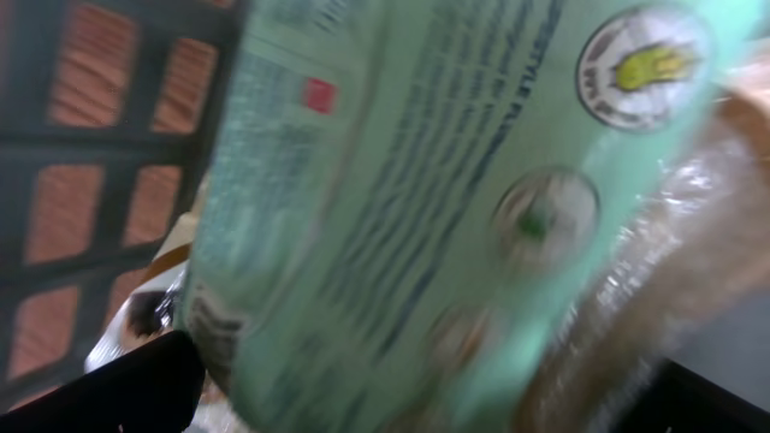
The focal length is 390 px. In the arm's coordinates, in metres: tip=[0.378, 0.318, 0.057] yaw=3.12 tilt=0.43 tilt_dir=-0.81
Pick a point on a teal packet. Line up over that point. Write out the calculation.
Teal packet: at (452, 130)
Spot straight below the gripper: (382, 355)
Gap right in the picture ≈ 0.018 m
Gap up in the picture ≈ 0.052 m
Picture right, in the arm's axes = (cos(yaw), sin(yaw)) = (cos(3.12), sin(3.12)) = (-1.000, 0.022)
Picture up, in the arm's axes = (-sin(yaw), cos(yaw)) = (-0.022, -1.000)
Move = gap right × picture right + gap up × picture up = 0.018 × (-1.000, 0.022) + 0.052 × (-0.022, -1.000) = (-0.019, -0.052) m
Goal = tip + move = (0.378, 0.318) + (-0.019, -0.052) = (0.359, 0.266) m
Distance to move = √((-0.019)² + (-0.052)²) = 0.055 m
Lined up to begin with (within 0.02 m)? 0.055 ≥ 0.02, so no
